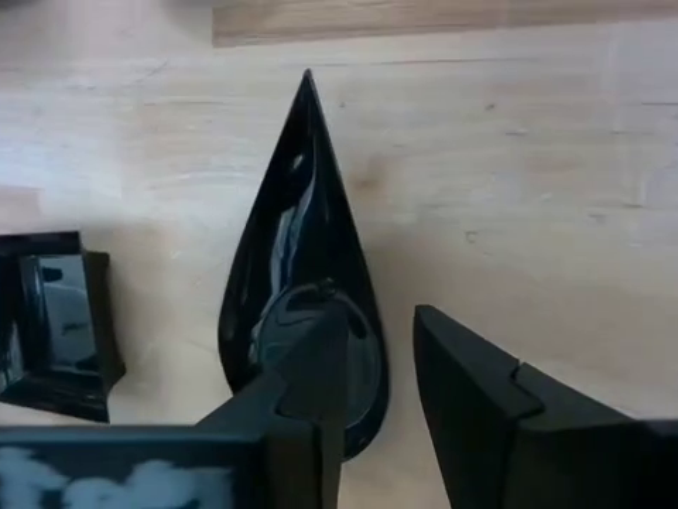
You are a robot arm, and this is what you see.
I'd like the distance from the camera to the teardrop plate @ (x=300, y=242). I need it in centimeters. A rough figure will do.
Around 11 centimetres.
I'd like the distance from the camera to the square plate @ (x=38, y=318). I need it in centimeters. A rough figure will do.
Around 17 centimetres.
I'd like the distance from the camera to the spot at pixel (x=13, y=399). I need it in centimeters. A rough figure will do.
Around 17 centimetres.
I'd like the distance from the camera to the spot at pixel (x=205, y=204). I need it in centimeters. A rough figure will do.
Around 14 centimetres.
